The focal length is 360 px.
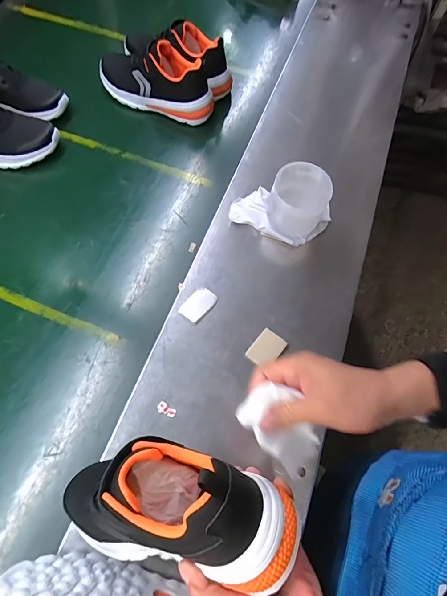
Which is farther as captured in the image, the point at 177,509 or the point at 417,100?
the point at 417,100

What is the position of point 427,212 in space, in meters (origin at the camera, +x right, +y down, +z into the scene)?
(0.815, -0.341, 1.420)

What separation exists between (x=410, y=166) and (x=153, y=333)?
140.2 cm

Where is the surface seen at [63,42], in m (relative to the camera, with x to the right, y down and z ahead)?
(-0.376, -0.601, 0.836)

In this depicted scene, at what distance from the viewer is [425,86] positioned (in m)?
1.246

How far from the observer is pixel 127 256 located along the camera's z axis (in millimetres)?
620

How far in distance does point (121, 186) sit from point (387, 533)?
664mm

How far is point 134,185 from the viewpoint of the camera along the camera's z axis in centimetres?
68.2

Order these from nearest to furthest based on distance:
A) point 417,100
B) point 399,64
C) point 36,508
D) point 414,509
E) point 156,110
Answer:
1. point 414,509
2. point 36,508
3. point 156,110
4. point 399,64
5. point 417,100

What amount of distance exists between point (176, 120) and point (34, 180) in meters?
0.311

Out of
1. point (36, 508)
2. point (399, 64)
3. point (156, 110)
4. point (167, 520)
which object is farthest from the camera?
point (399, 64)

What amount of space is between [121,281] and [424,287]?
4.101 feet

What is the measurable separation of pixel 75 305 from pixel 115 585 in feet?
1.234

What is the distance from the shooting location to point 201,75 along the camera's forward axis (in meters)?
0.692

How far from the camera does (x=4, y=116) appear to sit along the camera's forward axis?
0.651 m

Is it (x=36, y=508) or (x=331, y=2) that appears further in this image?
(x=331, y=2)

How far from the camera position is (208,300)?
1.821 feet

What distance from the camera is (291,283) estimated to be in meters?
0.584

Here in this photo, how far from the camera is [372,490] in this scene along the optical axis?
51.8 centimetres

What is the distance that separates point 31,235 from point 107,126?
0.985 feet

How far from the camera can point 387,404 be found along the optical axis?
281 millimetres

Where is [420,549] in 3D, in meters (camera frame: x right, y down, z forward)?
(0.187, 0.238, 0.336)

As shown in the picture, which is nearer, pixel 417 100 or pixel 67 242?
pixel 67 242
